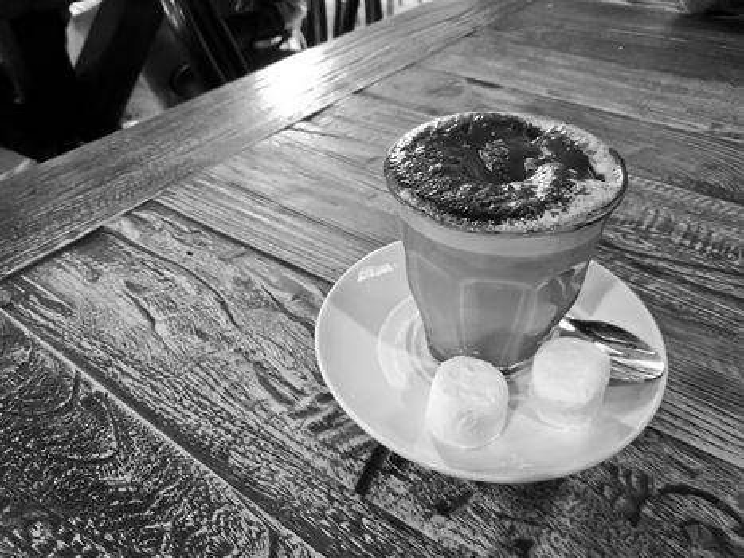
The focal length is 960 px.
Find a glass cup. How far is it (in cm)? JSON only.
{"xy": [494, 281], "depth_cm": 37.8}
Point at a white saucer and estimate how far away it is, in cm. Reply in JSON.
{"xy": [402, 383], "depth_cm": 38.2}
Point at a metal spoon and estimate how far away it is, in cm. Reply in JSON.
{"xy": [618, 348], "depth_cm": 38.3}
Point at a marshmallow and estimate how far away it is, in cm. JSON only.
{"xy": [569, 381], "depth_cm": 35.3}
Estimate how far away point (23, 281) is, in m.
0.458
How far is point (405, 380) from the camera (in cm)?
38.4
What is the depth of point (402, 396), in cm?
37.4
